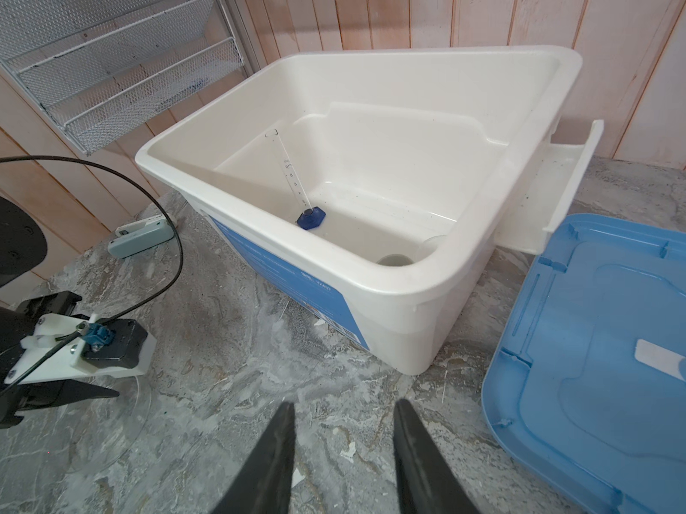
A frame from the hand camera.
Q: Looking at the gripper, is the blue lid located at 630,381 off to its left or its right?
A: Right
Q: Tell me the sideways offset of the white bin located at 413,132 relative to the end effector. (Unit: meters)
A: Right by 0.084 meters
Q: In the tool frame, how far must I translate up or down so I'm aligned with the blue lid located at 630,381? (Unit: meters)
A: Down by 0.090 meters
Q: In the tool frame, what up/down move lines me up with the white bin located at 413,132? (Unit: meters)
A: Up by 0.054 meters
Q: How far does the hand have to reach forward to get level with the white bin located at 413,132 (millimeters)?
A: 286 millimeters
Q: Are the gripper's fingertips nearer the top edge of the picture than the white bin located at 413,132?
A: No
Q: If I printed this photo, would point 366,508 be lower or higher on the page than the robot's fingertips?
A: Lower
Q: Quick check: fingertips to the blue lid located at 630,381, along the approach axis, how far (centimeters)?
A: 8.7 centimeters
